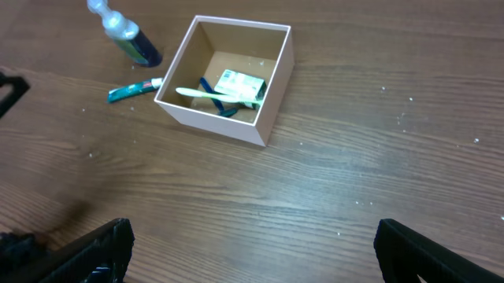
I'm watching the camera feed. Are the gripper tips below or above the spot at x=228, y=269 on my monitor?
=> The gripper tips appear above the spot at x=228, y=269 in the camera image.
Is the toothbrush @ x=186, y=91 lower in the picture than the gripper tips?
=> No.
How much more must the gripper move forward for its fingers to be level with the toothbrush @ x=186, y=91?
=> Around 15.5 inches forward.
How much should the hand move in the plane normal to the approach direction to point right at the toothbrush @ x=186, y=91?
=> The gripper should go 4.7 inches to the left and 1.7 inches down.
